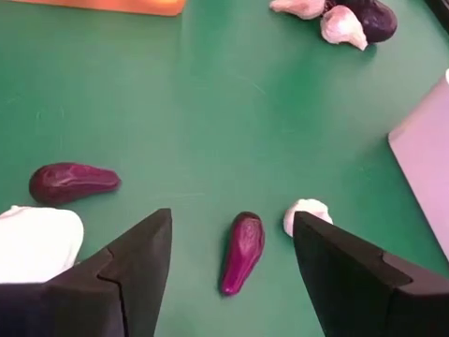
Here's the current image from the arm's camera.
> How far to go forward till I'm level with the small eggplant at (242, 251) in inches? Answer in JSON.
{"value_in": 3.0}
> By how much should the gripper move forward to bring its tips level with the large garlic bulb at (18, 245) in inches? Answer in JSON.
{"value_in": 1.4}
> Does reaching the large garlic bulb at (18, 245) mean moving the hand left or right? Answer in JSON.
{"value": "left"}
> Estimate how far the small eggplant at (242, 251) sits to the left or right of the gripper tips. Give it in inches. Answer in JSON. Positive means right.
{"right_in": 0.6}
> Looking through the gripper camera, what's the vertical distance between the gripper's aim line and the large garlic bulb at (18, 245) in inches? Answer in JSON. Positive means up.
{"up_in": -1.4}
